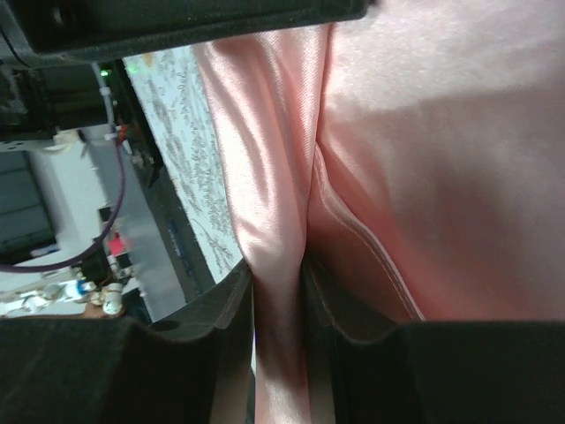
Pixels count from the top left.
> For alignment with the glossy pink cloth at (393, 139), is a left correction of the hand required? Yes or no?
no
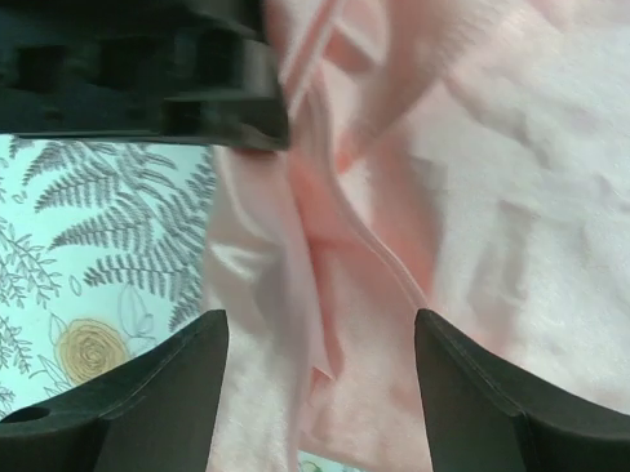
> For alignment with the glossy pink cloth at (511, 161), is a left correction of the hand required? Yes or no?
no
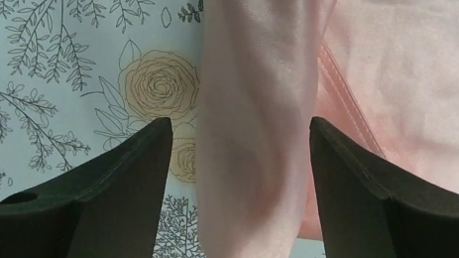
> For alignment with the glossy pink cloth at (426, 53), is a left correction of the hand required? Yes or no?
no
